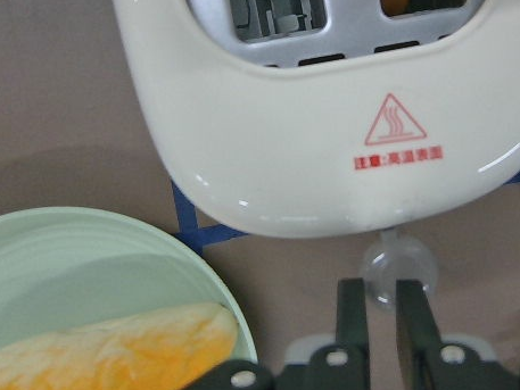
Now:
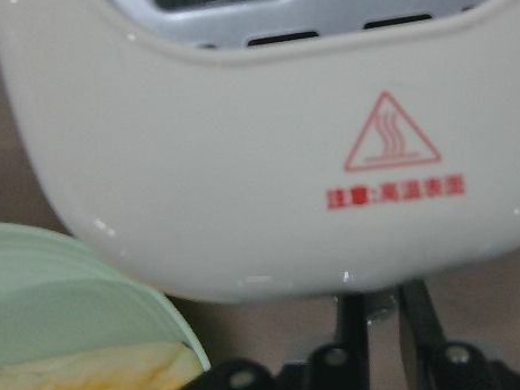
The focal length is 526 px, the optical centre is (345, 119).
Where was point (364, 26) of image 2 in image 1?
[375, 50]
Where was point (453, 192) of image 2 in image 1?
[435, 157]
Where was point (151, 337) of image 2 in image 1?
[193, 300]
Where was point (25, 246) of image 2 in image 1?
[88, 226]
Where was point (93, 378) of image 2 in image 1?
[151, 330]
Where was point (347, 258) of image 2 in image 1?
[367, 202]
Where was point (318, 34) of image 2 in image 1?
[344, 56]
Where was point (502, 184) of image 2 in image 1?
[468, 152]
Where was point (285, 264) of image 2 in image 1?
[326, 207]
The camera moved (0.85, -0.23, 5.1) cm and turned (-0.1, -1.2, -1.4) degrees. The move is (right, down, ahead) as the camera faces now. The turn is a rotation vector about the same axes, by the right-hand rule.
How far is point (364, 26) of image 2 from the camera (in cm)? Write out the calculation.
Same point in image 1: (375, 50)
Lens distortion: small
Corrected for the turn = (375, 50) rotated by (0.1, 1.2, 1.4) degrees = (388, 50)
Parallax in x = 388 - 364 = 24 px
Pixels from centre = 388 - 345 = 43 px
Depth = (focal length * move right - pixels from centre * move ahead) / parallax = (526 * 0.85 - 43 * 5.1) / 24 = (447.1 - 219.3) / 24 = 227.8 / 24 = 9.5 cm
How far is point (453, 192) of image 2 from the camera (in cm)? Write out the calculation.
Same point in image 1: (435, 157)
Lens distortion: small
Corrected for the turn = (435, 157) rotated by (0.1, 1.2, 1.4) degrees = (445, 159)
Parallax in y = 159 - 192 = -33 px
Pixels from centre = 159 - 119 = 40 px
Depth = (focal length * move down - pixels from centre * move ahead) / parallax = (526 * (-0.23) - 40 * 5.1) / (-33) = (-120.98 - 204) / (-33) = -324.98 / (-33) = 9.8 cm
